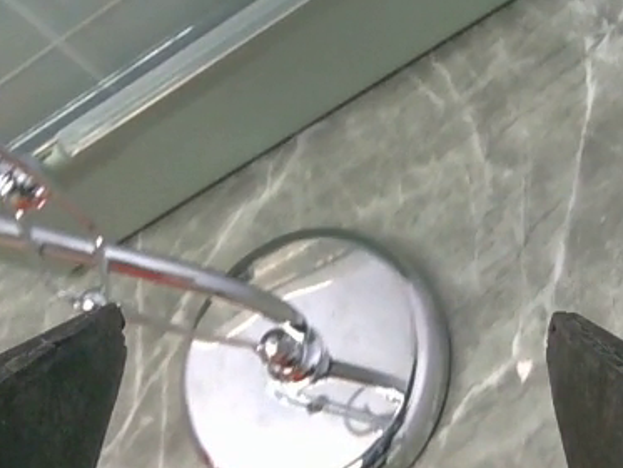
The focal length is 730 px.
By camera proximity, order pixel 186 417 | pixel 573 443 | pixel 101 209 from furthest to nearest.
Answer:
pixel 101 209 → pixel 186 417 → pixel 573 443

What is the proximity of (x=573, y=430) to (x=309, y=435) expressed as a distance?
0.23 metres

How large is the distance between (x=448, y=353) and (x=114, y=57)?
0.21 meters

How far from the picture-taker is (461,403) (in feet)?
1.10

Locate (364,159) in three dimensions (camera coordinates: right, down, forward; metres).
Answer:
(0.031, -0.043, 0.418)

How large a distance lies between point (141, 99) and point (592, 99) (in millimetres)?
228

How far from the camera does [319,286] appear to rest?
1.244 feet

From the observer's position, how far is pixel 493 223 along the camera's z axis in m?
0.36

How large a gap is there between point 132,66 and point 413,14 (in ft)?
0.48

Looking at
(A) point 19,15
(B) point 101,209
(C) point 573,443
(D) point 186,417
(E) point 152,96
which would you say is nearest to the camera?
(C) point 573,443

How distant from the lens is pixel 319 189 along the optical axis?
424 millimetres

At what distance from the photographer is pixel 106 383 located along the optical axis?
0.470ft

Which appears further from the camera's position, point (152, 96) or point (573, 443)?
point (152, 96)

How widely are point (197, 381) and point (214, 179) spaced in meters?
0.13

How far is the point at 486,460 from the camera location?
32.1 cm

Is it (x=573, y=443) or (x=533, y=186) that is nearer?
(x=573, y=443)

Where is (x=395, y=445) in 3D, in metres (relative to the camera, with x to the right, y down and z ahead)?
(0.038, 0.097, 0.330)

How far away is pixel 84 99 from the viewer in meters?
0.36

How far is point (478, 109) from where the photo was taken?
0.40 m

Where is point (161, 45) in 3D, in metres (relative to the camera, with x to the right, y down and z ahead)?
(-0.071, -0.090, 0.352)

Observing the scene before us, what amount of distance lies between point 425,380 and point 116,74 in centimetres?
20.8

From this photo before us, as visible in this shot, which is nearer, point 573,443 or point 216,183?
point 573,443

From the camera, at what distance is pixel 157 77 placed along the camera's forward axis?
356mm
